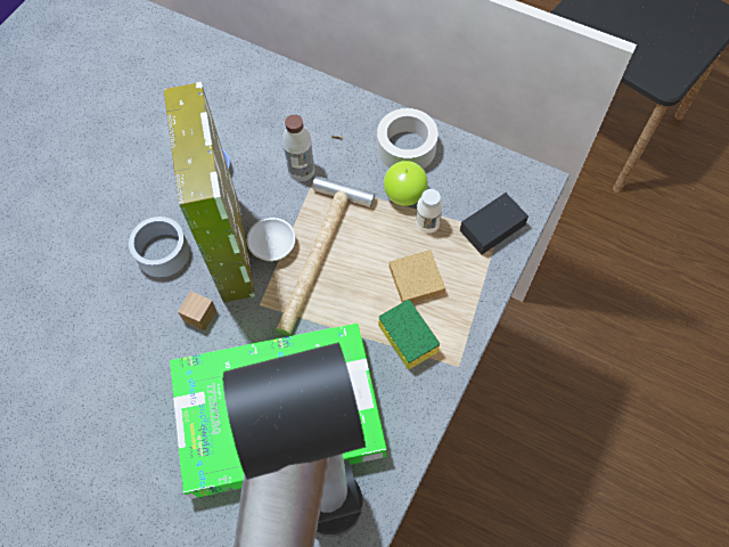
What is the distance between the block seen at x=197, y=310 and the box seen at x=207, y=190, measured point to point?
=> 0.29 m.
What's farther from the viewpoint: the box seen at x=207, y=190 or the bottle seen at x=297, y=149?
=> The bottle.
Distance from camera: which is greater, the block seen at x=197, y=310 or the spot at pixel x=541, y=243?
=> The spot at pixel x=541, y=243.
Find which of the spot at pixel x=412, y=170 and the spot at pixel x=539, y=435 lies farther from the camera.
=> The spot at pixel x=539, y=435.
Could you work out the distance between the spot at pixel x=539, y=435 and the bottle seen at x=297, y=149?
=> 1.17 m.
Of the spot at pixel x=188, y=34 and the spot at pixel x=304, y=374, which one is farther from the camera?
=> The spot at pixel x=188, y=34.
